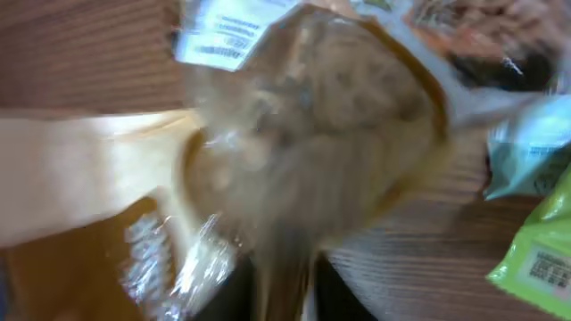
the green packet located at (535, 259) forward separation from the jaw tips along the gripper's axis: 14 mm
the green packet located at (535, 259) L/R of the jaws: right
